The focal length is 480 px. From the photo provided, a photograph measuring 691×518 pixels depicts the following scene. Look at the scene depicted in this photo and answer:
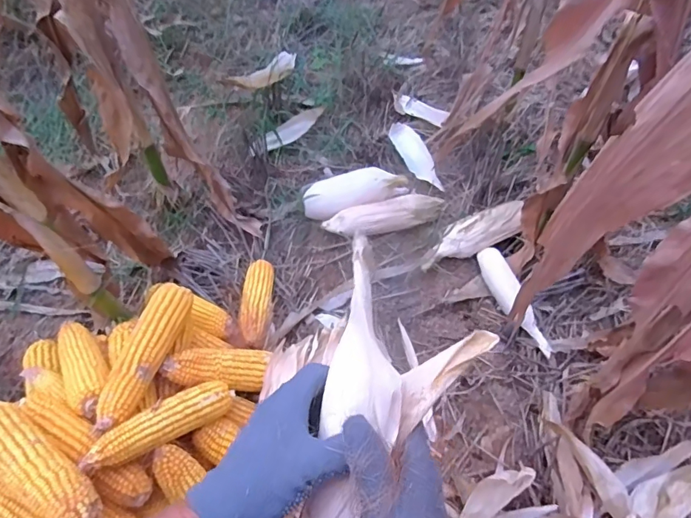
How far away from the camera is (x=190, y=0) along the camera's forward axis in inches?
61.53

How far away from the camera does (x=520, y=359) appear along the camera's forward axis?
0.87 m

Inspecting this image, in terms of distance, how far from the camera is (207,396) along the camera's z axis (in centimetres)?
67.4

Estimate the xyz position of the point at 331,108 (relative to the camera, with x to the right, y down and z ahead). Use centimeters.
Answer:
(-3.6, -39.7, 125.9)

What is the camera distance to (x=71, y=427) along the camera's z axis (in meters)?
0.62

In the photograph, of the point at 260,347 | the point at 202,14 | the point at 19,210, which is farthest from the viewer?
the point at 202,14

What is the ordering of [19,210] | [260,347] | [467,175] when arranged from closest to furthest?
[19,210] → [260,347] → [467,175]

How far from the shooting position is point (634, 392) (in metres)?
0.66

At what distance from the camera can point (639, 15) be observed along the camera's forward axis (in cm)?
59.9

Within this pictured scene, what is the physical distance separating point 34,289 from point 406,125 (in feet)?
2.95

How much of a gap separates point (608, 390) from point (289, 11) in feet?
4.64

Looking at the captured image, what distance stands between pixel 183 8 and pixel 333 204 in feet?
3.21

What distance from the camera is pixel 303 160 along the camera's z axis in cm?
116.7

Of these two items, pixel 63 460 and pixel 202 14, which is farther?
pixel 202 14

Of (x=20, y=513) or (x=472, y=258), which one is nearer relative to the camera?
(x=20, y=513)

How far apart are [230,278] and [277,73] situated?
505 mm

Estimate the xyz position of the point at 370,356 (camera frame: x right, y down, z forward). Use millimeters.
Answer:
(17, 67, 329)

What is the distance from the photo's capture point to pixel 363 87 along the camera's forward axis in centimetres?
123.3

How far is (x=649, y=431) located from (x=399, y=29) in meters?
1.28

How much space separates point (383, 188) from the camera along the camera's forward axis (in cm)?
103.1

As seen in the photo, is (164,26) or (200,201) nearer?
(200,201)

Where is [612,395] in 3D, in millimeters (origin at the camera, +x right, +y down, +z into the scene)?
(374, 191, 670)

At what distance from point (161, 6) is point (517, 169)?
1.20m
